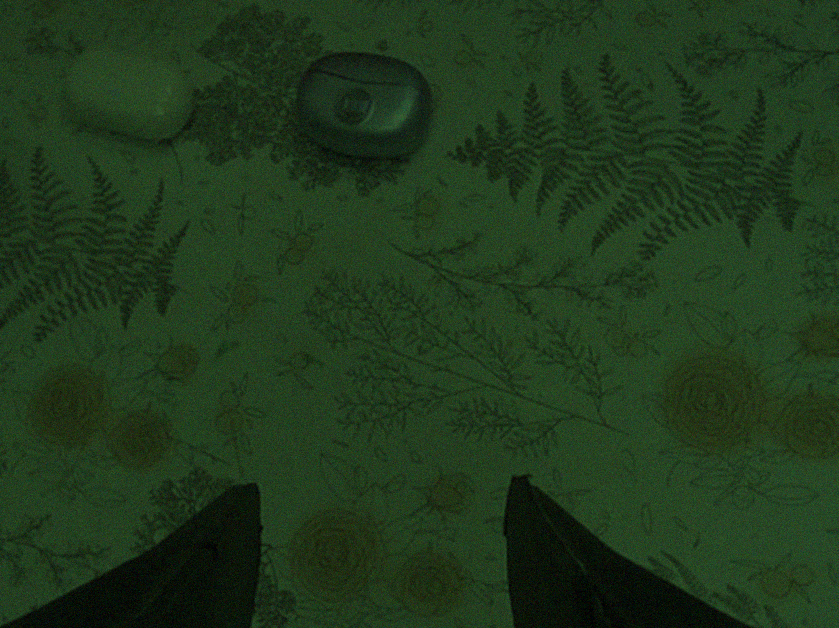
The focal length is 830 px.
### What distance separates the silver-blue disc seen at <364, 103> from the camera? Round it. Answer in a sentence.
The depth is 37 centimeters.

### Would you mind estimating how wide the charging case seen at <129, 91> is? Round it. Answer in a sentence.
It's about 4 centimeters across.

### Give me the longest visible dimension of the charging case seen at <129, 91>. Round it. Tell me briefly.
around 6 centimeters

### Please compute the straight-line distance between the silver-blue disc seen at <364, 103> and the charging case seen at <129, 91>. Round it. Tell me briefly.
Straight line: 12 centimeters.

